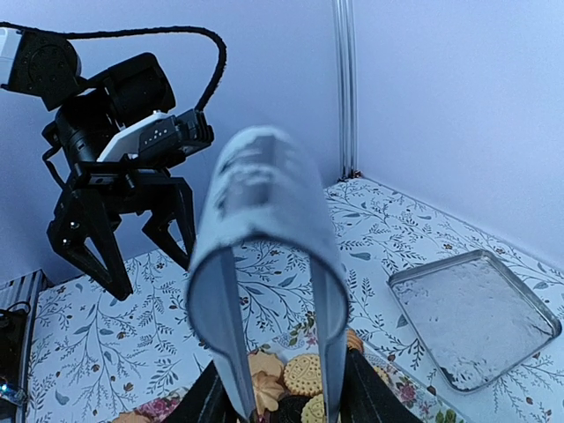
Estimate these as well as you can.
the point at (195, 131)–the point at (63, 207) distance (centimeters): 11.2
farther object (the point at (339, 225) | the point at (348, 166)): point at (348, 166)
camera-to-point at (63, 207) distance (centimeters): 17.7
